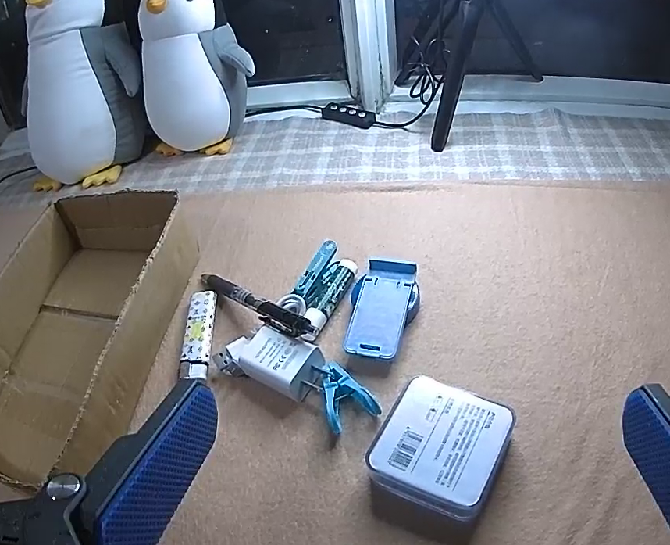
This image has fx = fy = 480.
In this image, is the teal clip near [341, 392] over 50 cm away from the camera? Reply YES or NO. NO
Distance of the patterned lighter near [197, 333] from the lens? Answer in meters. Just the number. 0.354
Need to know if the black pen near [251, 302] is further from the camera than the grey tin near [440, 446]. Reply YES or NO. YES
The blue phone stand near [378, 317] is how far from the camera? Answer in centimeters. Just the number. 33.0
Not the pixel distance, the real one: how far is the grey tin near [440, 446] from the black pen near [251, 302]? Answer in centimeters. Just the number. 17.2
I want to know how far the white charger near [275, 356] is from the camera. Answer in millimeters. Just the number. 313
